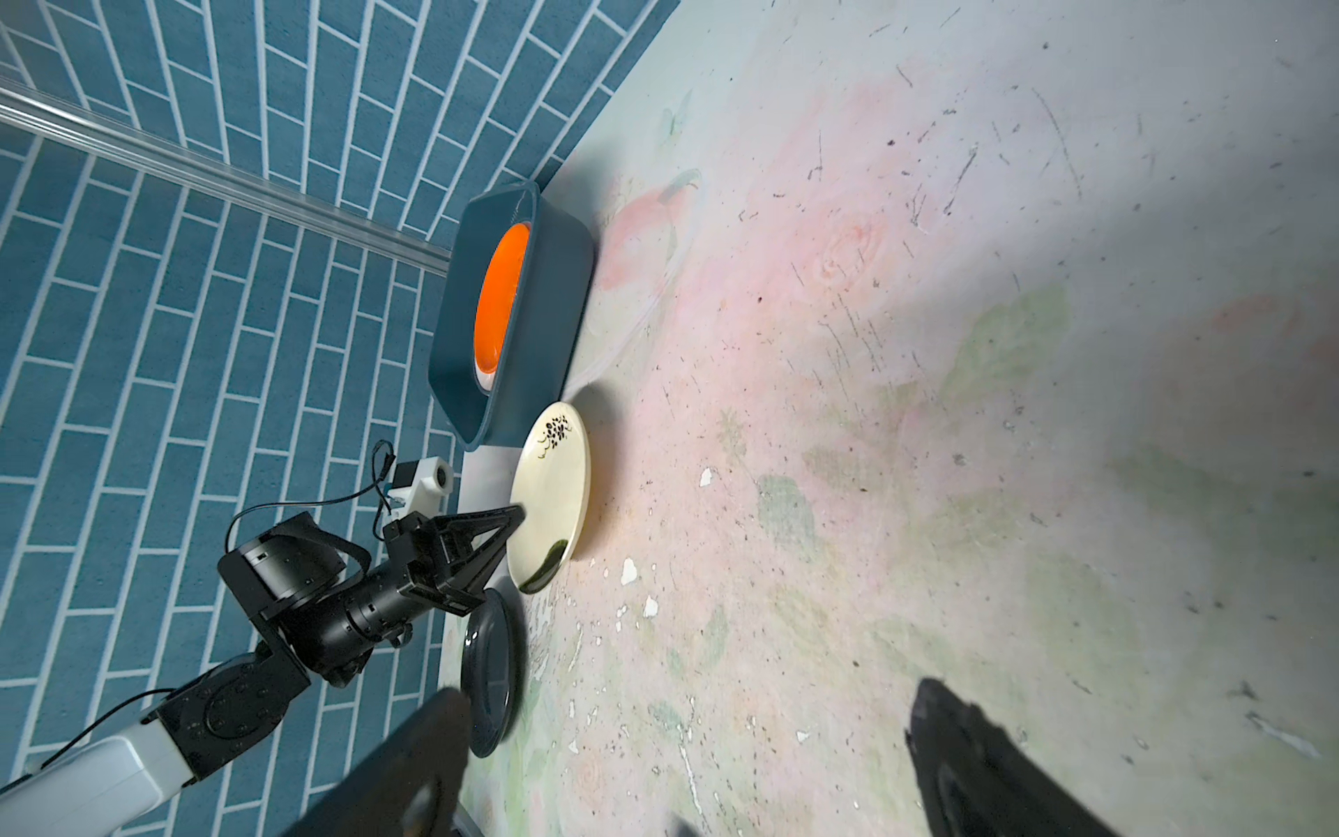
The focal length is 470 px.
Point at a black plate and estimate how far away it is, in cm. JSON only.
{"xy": [492, 674], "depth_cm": 49.1}
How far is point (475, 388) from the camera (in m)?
0.628
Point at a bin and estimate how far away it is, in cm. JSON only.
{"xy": [542, 311], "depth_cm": 42.9}
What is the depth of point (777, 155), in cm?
29.2
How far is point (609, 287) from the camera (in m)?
0.437
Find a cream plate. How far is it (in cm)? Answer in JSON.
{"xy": [551, 492], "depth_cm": 43.0}
